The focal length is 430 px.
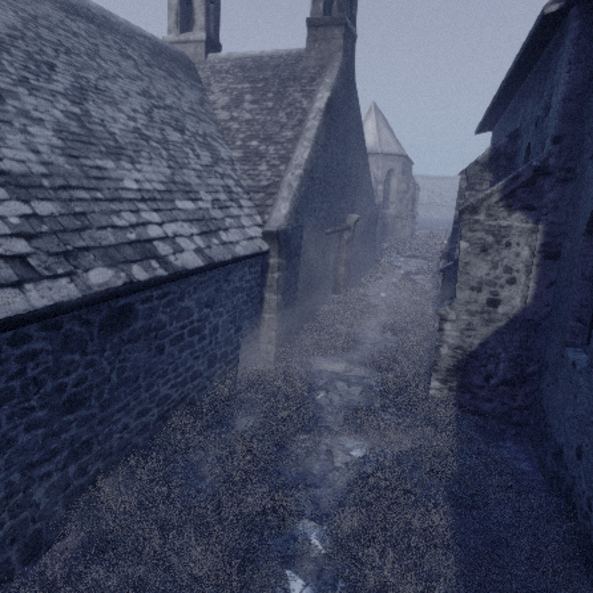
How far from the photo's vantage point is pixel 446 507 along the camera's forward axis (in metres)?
5.38

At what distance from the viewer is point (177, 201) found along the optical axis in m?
7.67

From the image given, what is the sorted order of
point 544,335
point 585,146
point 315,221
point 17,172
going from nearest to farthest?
point 17,172 < point 585,146 < point 544,335 < point 315,221

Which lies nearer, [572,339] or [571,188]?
[572,339]

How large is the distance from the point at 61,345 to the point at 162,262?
1.83 metres

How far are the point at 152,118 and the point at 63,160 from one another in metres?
3.88

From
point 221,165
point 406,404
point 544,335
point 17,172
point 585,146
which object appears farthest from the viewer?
point 221,165

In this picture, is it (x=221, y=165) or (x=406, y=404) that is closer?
(x=406, y=404)

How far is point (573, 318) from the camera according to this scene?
6092 mm

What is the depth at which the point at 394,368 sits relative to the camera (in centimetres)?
970

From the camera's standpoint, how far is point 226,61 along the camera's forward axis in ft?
50.3

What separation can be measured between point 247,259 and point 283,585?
19.1 feet

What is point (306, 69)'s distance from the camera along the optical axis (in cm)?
1374

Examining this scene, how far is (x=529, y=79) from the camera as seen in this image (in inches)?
375

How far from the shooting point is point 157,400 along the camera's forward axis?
6.59 meters

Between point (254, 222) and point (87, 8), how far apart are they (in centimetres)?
797

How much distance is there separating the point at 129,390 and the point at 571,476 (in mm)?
5825

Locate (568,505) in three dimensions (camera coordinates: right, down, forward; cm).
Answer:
(340, 259, 546)

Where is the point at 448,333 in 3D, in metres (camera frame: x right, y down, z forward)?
(2.81, 0.64, 7.86)

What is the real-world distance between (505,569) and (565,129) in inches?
242

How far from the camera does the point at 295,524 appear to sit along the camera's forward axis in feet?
16.9

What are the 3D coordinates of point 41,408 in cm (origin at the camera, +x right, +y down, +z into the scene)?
(-270, 117, 464)

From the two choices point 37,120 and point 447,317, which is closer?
point 37,120
